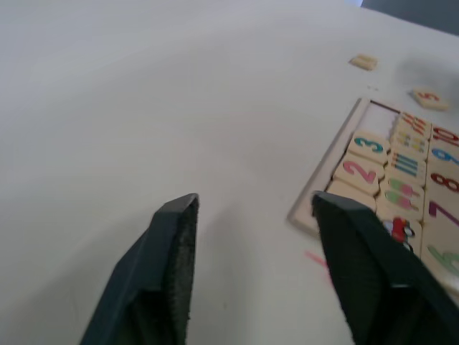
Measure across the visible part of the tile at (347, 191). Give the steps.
Physical size ≈ 2.8 cm
Edge pixels: (330, 184), (375, 203)
Size in the image = sqrt((375 - 330)^2 + (203 - 184)^2) = 49 px
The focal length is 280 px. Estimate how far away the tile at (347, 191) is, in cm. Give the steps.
Depth = focal length * physical size / size in the image = 280 * 2.8 / 49 = 16.0 cm
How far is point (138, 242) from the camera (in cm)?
7.1
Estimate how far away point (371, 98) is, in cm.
28.8
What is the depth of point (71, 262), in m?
0.118
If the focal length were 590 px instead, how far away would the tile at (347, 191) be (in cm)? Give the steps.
Depth = focal length * physical size / size in the image = 590 * 2.8 / 49 = 33.7 cm
